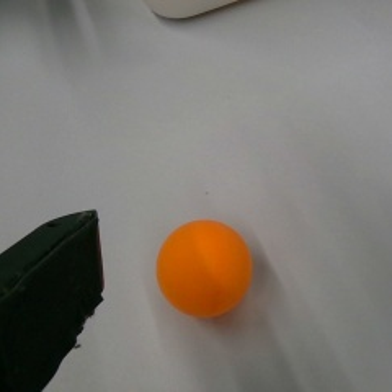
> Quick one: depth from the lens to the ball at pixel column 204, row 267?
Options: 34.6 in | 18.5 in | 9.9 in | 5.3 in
5.3 in
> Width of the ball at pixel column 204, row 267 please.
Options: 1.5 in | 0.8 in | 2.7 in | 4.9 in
1.5 in
